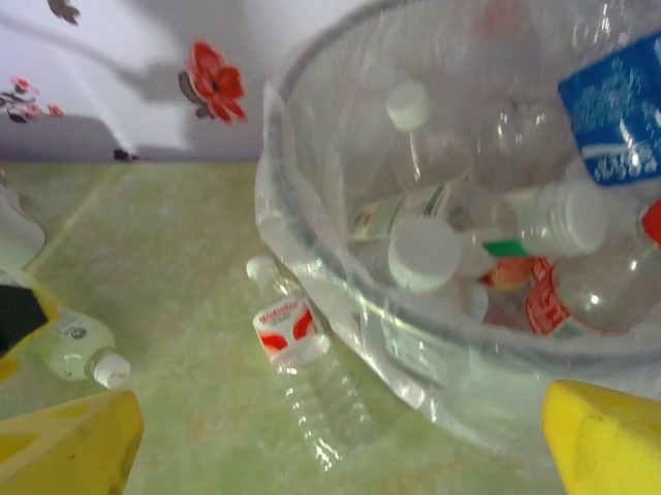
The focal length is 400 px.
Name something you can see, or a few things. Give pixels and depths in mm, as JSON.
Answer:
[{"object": "red-labelled bottle", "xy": [300, 356], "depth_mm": 381}, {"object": "bin", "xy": [454, 344], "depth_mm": 146}]

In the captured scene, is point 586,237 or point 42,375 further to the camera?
point 42,375

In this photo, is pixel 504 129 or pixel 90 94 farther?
pixel 90 94

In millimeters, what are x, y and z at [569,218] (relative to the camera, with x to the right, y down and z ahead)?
(120, -15, 203)

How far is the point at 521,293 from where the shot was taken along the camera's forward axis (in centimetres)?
33.9

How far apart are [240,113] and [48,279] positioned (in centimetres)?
33.2

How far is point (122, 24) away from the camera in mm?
448

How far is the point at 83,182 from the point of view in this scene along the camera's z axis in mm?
602

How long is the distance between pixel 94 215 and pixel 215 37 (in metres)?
0.303

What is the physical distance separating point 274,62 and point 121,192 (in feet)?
0.978

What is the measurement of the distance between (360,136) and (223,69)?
0.269 metres

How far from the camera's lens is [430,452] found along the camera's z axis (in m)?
0.372

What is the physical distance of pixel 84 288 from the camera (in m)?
0.505

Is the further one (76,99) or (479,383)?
(76,99)

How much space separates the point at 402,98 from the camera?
293 mm

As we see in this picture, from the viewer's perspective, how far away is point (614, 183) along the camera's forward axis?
231 millimetres

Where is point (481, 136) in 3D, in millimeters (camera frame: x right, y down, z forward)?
(112, -84, 301)

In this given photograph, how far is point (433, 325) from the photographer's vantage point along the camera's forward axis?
149 mm
